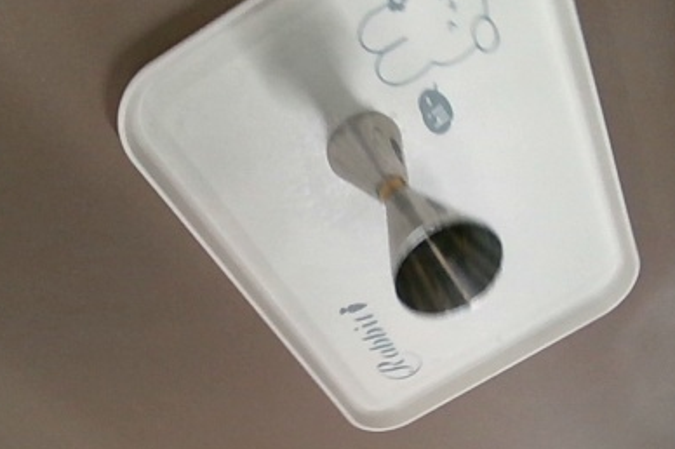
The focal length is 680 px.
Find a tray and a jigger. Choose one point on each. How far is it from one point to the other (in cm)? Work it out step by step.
Tray: pixel (223, 110), depth ~ 32.3 cm
Jigger: pixel (409, 204), depth ~ 28.6 cm
Difference across the image ~ 9.7 cm
Depth difference = 32.3 - 28.6 = 3.7 cm
Total distance = sqrt(difference across the image**2 + depth difference**2) = sqrt(9.7**2 + 3.7**2) = 10.4 cm
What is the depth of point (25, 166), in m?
0.319
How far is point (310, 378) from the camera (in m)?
0.453
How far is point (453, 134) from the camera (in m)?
0.363
